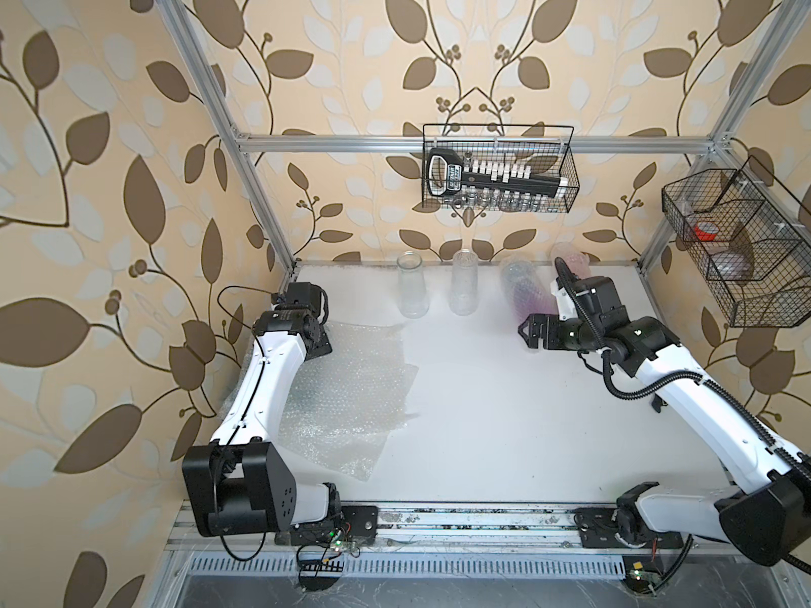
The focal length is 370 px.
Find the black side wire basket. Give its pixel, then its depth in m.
(744, 234), 0.816 m
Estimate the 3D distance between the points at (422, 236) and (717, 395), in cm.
89.4
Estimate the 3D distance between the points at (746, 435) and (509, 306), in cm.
67.6
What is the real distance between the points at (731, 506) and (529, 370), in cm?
55.0
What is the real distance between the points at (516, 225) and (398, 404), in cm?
63.7
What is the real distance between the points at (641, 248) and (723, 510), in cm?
92.4
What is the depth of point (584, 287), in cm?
59.0
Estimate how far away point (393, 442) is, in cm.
87.2
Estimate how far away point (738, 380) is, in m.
0.882
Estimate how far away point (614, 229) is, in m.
1.164
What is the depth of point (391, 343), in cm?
102.6
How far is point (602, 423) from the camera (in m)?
0.866
